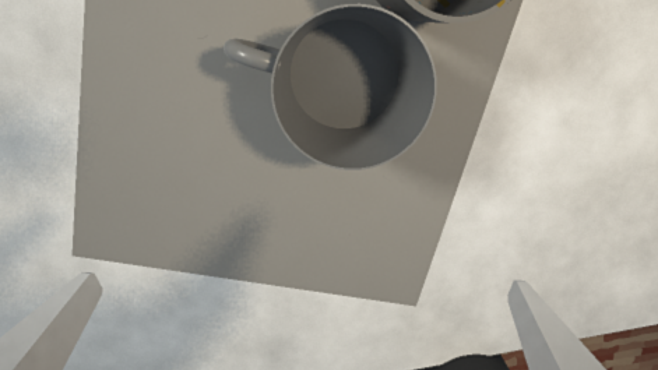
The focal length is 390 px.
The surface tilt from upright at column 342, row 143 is 4 degrees.
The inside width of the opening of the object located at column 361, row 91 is 0.082m.
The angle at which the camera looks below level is 67 degrees.
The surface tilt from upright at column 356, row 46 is 90 degrees.
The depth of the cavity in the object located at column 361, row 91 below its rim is 0.066m.
